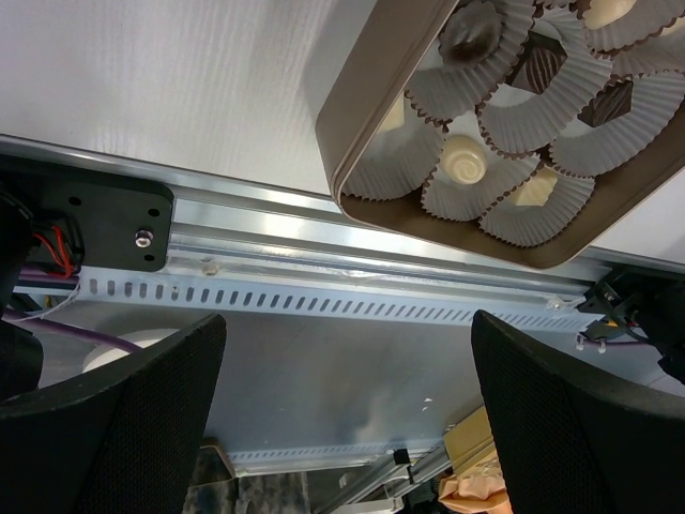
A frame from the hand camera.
Measured from the camera, pixel column 326, row 185 is 271 mm away.
From where the picture was taken, pixel column 345, row 330 is about 404 mm away.
Of pixel column 625, row 255 and pixel column 461, row 416, the camera is closer to pixel column 625, row 255.
